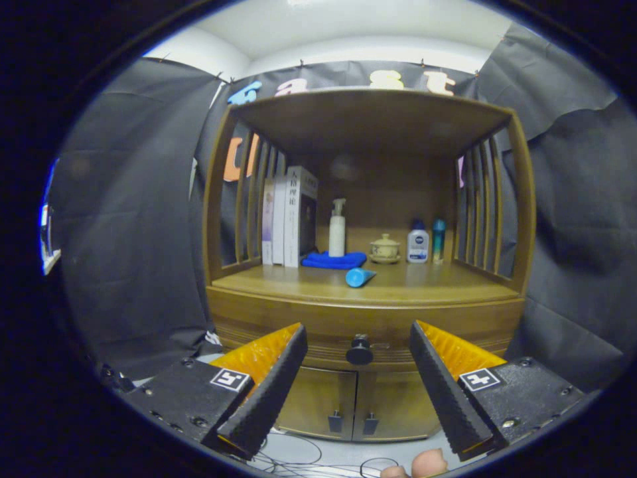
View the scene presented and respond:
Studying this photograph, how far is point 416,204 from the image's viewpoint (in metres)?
0.624

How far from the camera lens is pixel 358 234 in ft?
2.203

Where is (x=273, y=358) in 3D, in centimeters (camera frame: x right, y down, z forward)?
(-3.0, 7.7, 10.3)

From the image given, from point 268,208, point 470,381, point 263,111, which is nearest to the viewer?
point 470,381

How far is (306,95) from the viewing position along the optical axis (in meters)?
0.299

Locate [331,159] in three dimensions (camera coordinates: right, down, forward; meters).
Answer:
(0.032, -0.295, 0.652)

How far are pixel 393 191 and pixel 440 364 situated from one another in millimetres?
636

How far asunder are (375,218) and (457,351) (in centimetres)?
60.0

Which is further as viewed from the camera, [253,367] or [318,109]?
[318,109]

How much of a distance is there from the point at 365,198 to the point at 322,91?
16.85 inches

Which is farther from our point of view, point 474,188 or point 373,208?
point 373,208

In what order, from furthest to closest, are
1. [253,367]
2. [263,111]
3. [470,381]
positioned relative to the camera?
[263,111] → [253,367] → [470,381]

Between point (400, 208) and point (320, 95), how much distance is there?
0.469 metres

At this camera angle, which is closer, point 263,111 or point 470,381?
point 470,381

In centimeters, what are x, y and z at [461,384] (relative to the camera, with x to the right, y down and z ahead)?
(5.7, 7.4, 5.4)

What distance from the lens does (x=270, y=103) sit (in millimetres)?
318

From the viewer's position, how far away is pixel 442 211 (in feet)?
1.986

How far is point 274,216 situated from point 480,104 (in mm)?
540

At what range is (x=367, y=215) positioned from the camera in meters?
0.662

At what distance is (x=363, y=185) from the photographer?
0.654m

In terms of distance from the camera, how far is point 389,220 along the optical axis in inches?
25.53

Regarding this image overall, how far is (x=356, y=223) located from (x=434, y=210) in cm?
26.3

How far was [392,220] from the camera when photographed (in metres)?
0.646
